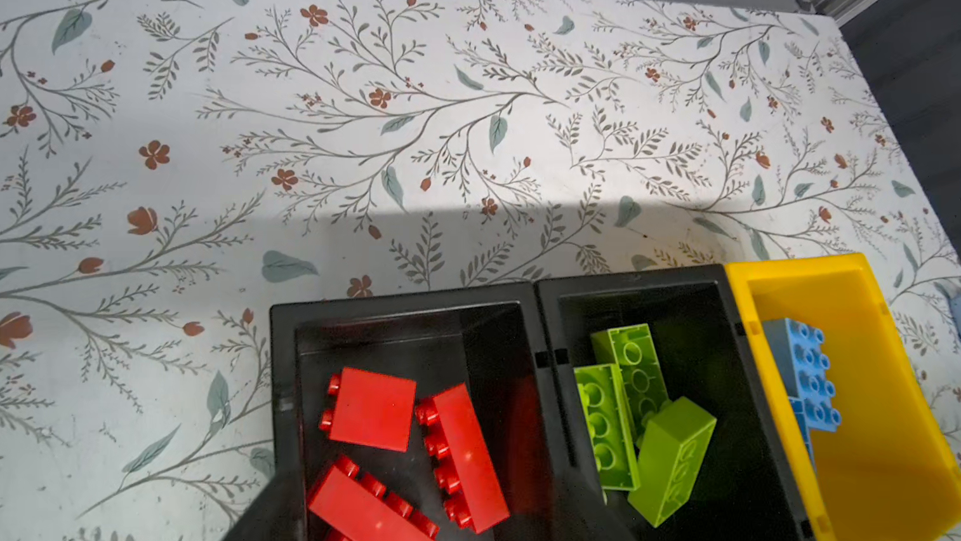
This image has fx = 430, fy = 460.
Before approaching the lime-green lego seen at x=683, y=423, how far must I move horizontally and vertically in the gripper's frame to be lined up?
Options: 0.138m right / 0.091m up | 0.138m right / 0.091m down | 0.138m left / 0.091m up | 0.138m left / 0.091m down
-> 0.138m right / 0.091m down
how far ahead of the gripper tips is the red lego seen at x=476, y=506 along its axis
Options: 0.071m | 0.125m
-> 0.071m
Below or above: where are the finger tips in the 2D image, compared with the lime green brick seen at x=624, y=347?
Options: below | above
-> below
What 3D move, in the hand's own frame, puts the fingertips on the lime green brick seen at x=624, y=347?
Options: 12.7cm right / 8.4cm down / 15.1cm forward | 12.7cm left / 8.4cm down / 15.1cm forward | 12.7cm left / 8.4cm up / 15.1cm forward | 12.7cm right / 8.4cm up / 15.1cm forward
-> 12.7cm right / 8.4cm down / 15.1cm forward
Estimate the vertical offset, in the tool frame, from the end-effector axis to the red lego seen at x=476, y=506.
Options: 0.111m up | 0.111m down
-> 0.111m down
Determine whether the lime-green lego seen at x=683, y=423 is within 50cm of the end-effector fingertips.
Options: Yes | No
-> Yes
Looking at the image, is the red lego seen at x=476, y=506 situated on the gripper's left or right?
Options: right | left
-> right
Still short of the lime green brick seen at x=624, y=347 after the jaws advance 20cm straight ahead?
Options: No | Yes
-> No
